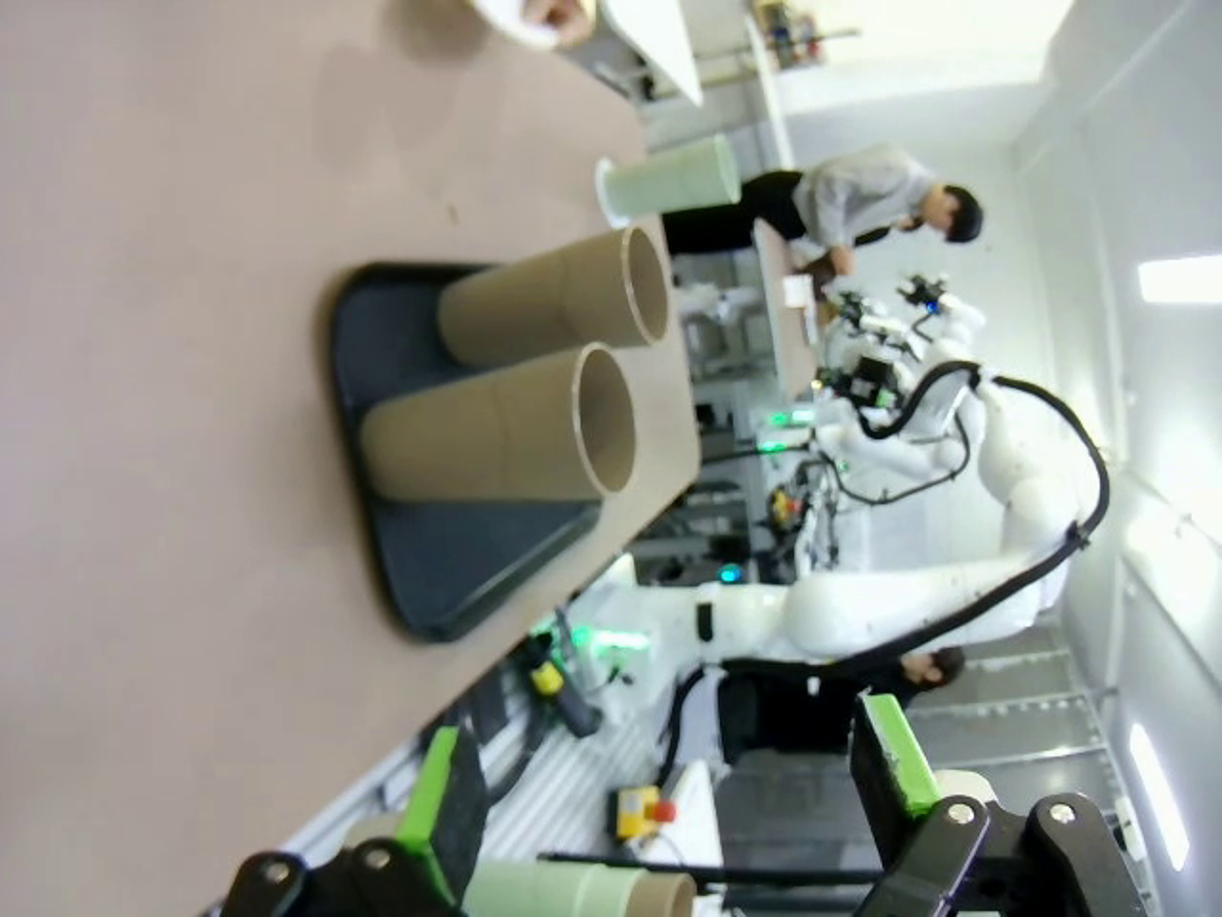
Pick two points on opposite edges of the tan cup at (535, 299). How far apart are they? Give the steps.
Real size ~ 16.9 cm
Opposite edges: (439, 313), (664, 282)
Apparent size = sqrt((664 - 439)**2 + (313 - 282)**2) = 227 px
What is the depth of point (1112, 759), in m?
3.162
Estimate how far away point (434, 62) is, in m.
0.513
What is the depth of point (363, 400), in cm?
42.5
